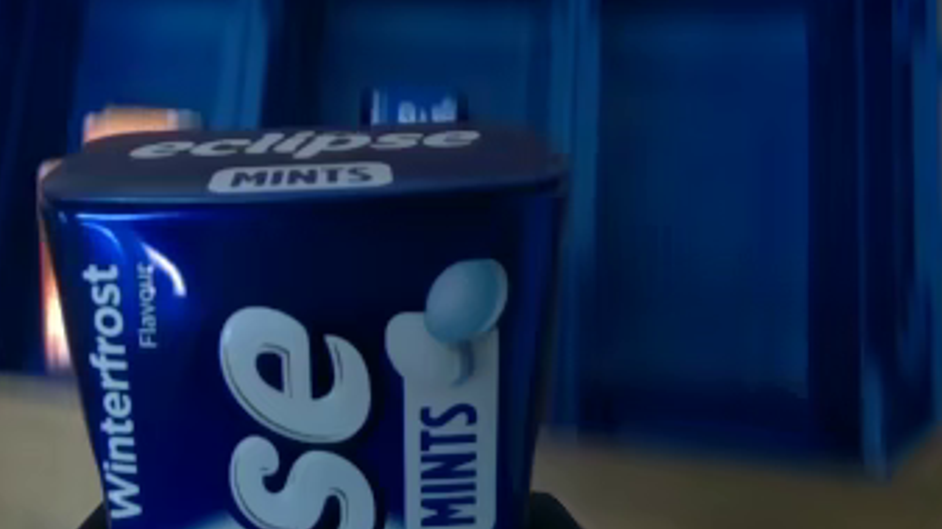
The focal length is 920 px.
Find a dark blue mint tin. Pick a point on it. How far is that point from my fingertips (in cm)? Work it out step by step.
Where the fingertips would meet: pixel (354, 498), depth ~ 9.9 cm
Dark blue mint tin: pixel (313, 402), depth ~ 6.3 cm
Forward = object depth - fingertip depth = 6.3 - 9.9 = -3.6 cm
Right of the fingertips ~ -0.3 cm
Down from the fingertips ~ -1.8 cm
Straight-line distance = sqrt(forward**2 + right**2 + down**2) = sqrt((-3.6)**2 + (-0.3)**2 + (-1.8)**2) = 4.0 cm
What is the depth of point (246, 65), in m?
0.270
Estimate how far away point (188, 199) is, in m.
0.062
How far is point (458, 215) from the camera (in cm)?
6.1
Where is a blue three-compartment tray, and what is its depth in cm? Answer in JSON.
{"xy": [915, 185], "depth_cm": 24.4}
